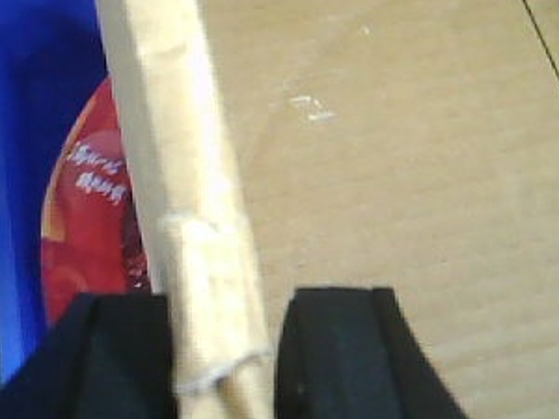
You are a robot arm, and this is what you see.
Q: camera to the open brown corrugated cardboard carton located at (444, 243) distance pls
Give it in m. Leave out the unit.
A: 0.299
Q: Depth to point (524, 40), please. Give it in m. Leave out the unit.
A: 0.340
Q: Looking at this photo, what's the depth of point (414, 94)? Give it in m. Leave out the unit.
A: 0.319
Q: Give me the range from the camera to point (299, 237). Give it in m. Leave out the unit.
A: 0.319
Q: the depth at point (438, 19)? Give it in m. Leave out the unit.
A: 0.334
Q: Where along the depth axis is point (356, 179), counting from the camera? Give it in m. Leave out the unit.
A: 0.307
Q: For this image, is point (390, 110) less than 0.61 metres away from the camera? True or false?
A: true
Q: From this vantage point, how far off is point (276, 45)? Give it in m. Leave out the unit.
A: 0.336
